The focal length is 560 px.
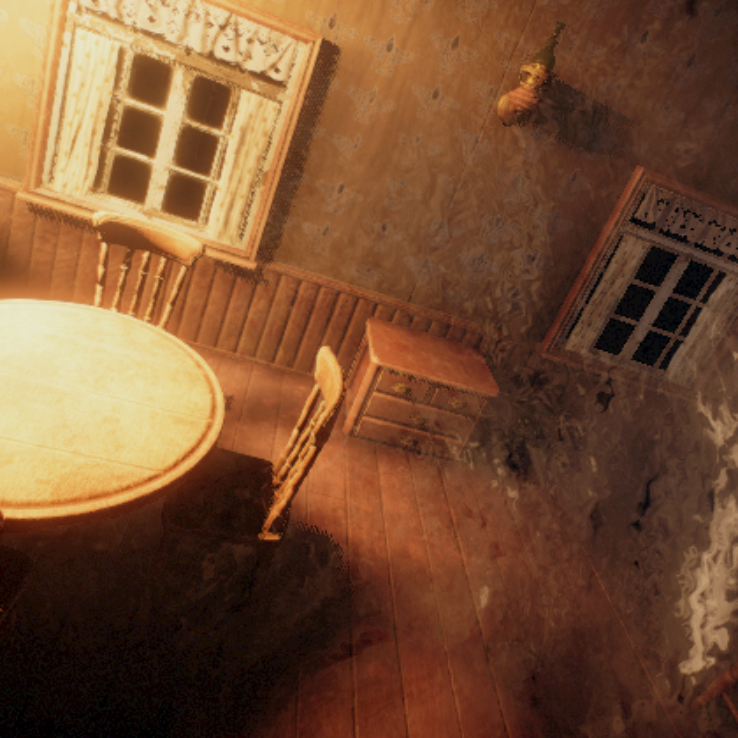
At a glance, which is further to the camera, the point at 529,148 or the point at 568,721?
the point at 529,148

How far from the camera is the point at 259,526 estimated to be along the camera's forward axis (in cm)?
257

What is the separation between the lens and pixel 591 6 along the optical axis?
3.36 meters

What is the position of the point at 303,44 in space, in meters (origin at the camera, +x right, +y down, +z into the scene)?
(-0.42, -2.07, 3.36)

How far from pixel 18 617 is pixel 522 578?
8.64ft

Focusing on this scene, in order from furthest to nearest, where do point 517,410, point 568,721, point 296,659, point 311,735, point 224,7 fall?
point 517,410, point 224,7, point 568,721, point 296,659, point 311,735

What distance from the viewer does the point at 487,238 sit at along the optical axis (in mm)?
4166

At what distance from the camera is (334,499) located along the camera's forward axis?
3622 millimetres

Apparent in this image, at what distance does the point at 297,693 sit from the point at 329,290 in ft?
8.46

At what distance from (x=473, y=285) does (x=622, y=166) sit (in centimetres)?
142

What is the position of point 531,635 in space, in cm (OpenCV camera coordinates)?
(90, 144, 329)

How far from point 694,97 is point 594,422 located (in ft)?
9.18

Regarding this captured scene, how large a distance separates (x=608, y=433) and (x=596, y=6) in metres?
3.54

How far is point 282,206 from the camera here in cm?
395

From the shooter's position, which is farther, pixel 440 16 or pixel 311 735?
pixel 440 16

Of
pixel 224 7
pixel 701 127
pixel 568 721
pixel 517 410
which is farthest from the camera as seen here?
pixel 517 410

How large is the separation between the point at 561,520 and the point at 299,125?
339 centimetres

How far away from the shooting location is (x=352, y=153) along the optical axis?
378 cm

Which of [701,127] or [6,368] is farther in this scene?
[701,127]

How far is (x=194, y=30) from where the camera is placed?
327 cm

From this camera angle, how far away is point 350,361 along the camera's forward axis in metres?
4.61

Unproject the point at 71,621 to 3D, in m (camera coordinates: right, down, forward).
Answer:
(-1.21, 1.01, 2.52)

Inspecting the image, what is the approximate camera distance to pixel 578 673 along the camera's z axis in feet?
10.5
